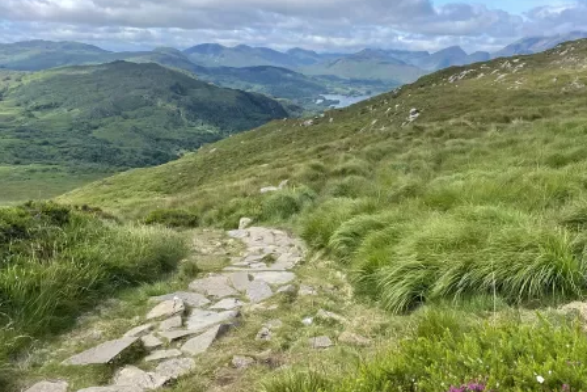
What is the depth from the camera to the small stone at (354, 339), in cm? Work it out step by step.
Opposite edges: (338, 335), (370, 343)
Real size across the view ~ 36.3 cm
Size in the image = sqrt((370 - 338)**2 + (343 - 335)**2) = 33 px
Focal length ~ 480 px
Depth = focal length * real size / size in the image = 480 * 36.3 / 33 = 528.0 cm
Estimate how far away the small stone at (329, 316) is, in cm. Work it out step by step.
Opposite edges: (317, 312), (346, 321)
Real size across the view ~ 40.6 cm
Size in the image = sqrt((346 - 317)**2 + (321 - 312)**2) = 30 px
Depth = focal length * real size / size in the image = 480 * 40.6 / 30 = 649.6 cm
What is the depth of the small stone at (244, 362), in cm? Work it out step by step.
Opposite edges: (230, 361), (255, 362)
Real size across the view ~ 25.5 cm
Size in the image = sqrt((255 - 230)**2 + (362 - 361)**2) = 25 px
Depth = focal length * real size / size in the image = 480 * 25.5 / 25 = 489.6 cm
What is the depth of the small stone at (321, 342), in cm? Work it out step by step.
Opposite edges: (310, 344), (333, 341)
Real size across the view ~ 26.1 cm
Size in the image = sqrt((333 - 310)**2 + (344 - 341)**2) = 23 px
Depth = focal length * real size / size in the image = 480 * 26.1 / 23 = 544.7 cm
